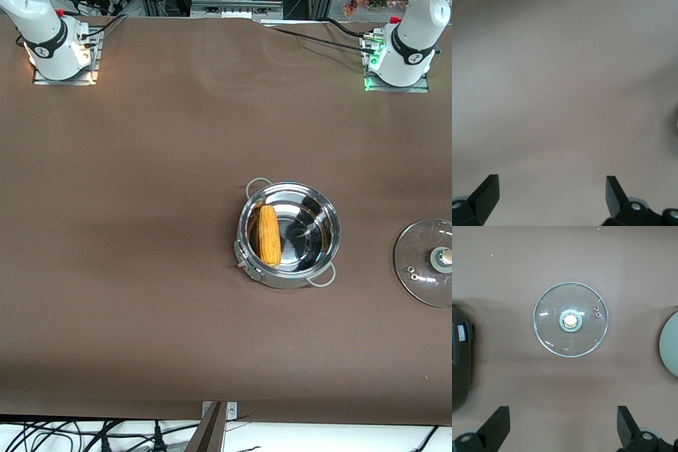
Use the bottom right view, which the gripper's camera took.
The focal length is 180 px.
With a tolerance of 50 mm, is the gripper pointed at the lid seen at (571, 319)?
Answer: No.
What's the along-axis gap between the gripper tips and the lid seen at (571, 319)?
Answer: ~390 mm.
